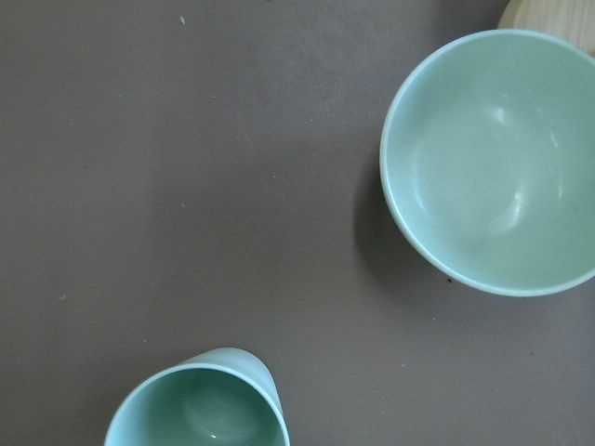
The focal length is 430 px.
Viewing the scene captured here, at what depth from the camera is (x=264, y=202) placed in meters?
0.267

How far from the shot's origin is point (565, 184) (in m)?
0.243

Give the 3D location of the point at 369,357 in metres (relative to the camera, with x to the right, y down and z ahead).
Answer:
(0.043, 0.082, 0.259)

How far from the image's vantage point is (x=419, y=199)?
0.258 meters

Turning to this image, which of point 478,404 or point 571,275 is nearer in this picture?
point 571,275

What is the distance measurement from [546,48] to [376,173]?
110 mm

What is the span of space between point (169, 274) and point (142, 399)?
88 mm

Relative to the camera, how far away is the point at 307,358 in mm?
259

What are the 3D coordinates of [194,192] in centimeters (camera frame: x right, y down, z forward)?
(-6.5, -1.8, 26.7)

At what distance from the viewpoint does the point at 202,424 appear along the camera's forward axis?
0.829ft

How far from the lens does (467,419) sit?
257 millimetres

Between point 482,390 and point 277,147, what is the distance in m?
0.193

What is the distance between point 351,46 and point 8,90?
0.220m

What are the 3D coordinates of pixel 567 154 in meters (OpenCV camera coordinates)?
(0.152, -0.038, 0.242)

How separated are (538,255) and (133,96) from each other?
0.257 metres

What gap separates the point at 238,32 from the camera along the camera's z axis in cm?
27.5

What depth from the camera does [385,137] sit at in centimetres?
21.3

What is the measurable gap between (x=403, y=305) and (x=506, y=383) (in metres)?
0.077

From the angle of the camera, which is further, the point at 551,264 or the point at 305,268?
the point at 305,268

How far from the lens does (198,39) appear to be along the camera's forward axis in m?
0.275

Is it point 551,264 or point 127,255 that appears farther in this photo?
point 127,255
